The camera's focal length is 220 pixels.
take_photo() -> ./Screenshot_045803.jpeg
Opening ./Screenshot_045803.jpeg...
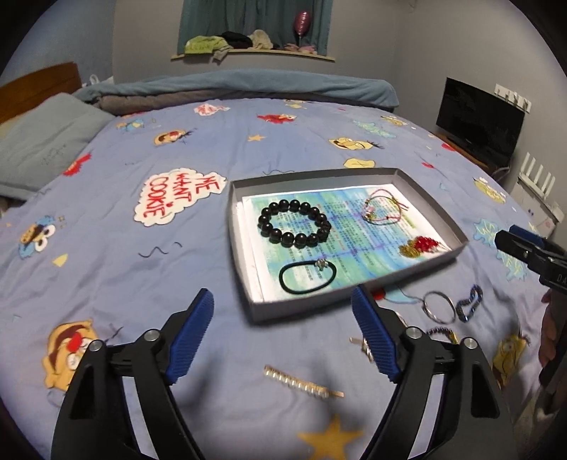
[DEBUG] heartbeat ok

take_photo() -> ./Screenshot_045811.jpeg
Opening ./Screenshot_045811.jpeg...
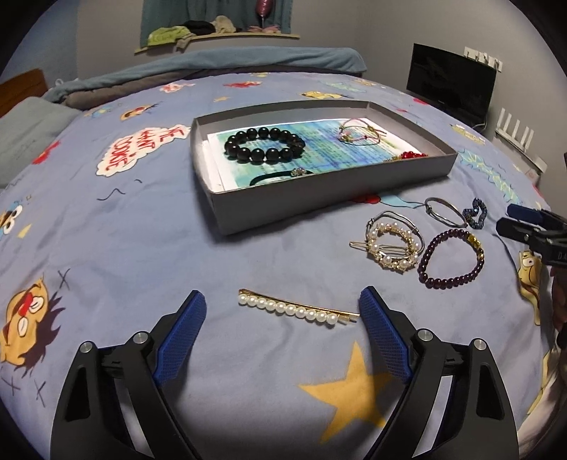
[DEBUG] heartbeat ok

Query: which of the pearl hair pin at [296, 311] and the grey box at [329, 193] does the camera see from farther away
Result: The grey box
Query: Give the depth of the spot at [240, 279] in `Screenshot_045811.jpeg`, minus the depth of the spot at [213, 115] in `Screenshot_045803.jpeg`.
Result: -0.520 m
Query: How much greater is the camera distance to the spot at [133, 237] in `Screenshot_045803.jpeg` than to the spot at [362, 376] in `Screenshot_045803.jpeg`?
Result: 0.094 m
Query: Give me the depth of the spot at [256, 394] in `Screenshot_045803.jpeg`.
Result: 0.133 m
